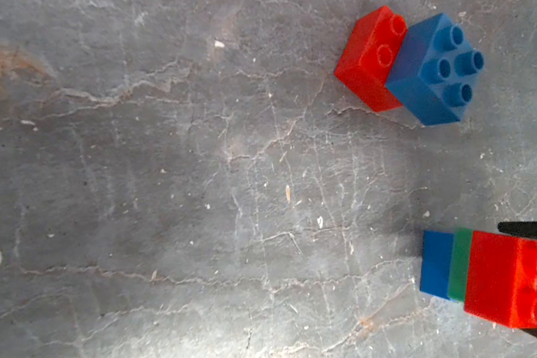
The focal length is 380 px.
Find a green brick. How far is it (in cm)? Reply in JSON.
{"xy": [461, 252], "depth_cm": 17.6}
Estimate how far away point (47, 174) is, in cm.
13.0
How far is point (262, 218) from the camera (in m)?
0.166
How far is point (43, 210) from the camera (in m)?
0.129
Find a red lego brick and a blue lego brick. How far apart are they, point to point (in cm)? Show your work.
Red lego brick: at (377, 35), depth ≈ 17.1 cm
Blue lego brick: at (438, 66), depth ≈ 15.6 cm
Gap in the image plane ≈ 2.6 cm
Depth gap = 17.1 - 15.6 = 1.5 cm
Distance = √(gap in the image plane² + depth gap²) = √(2.6² + 1.5²) = 3.0 cm
